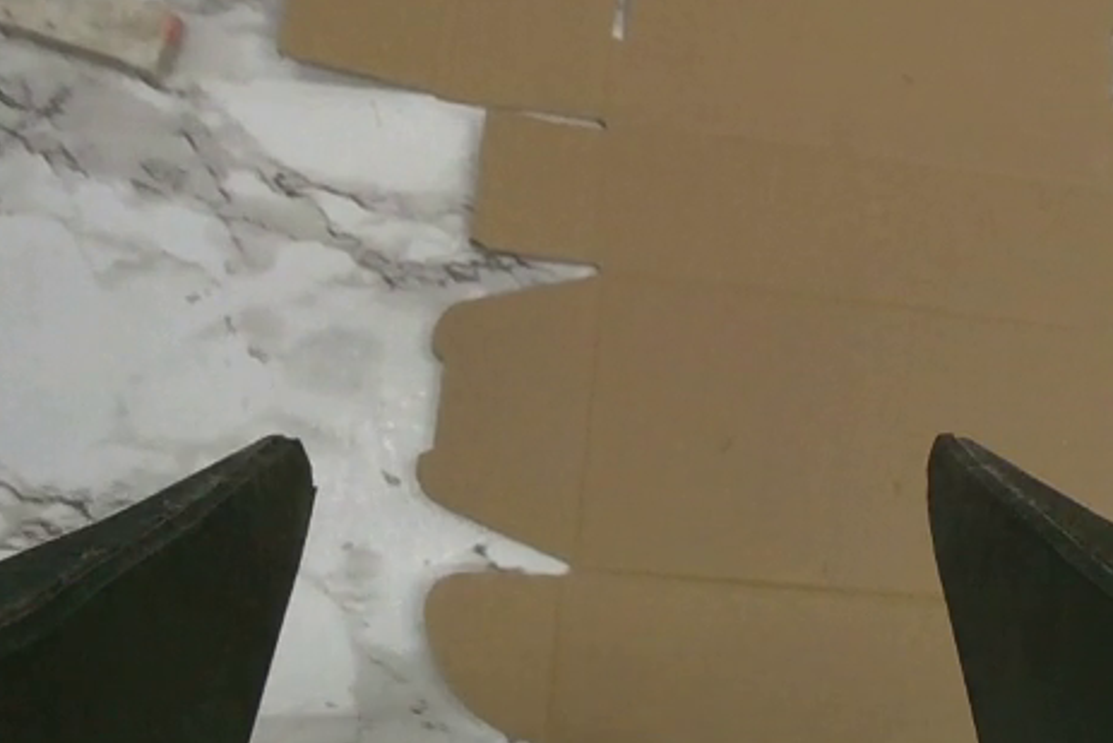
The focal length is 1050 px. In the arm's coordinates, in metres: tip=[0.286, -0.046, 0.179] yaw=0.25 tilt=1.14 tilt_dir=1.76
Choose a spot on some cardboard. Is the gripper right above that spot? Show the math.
Cardboard: at (864, 25)
Going straight down, the gripper lands at: (563, 538)
Error right in the image ≈ 0.099 m
Error up in the image ≈ 0.173 m
Image right, in the arm's axes = (cos(yaw), sin(yaw)) = (cos(0.25), sin(0.25)) = (0.969, 0.247)
Image up, in the arm's axes = (-sin(yaw), cos(yaw)) = (-0.247, 0.969)
Move = error right × image right + error up × image up = 0.099 × (0.969, 0.247) + 0.173 × (-0.247, 0.969) = (0.053, 0.192) m
Target = tip + move = (0.286, -0.046) + (0.053, 0.192) = (0.339, 0.146) m
Length of the move = √(0.053² + 0.192²) = 0.199 m
Lined up (within 0.02 m)? 0.199 ≥ 0.02, so no
